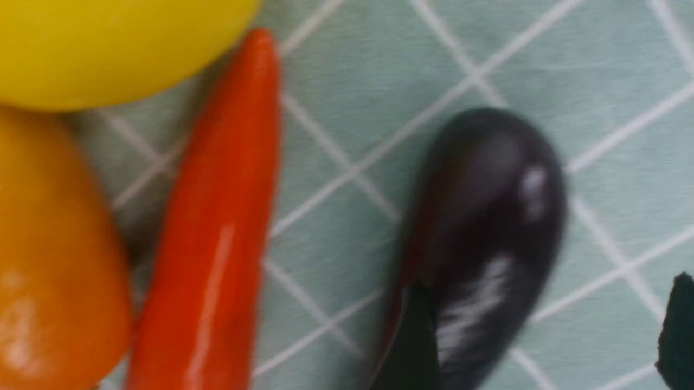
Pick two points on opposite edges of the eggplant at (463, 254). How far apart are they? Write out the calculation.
Real size ≈ 4.1 cm
Endpoints: (402, 242), (550, 273)
Size in the image = √((550 − 402)² + (273 − 242)²) = 151 px
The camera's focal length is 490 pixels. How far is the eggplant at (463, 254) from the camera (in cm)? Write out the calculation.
Distance = focal length × real size / size in the image = 490 × 4.1 / 151 = 13.3 cm
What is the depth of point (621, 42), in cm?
13.7
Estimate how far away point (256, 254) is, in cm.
15.2
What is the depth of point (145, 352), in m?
0.153
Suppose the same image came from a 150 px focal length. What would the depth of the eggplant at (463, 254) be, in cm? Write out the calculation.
Distance = focal length × real size / size in the image = 150 × 4.1 / 151 = 4.1 cm
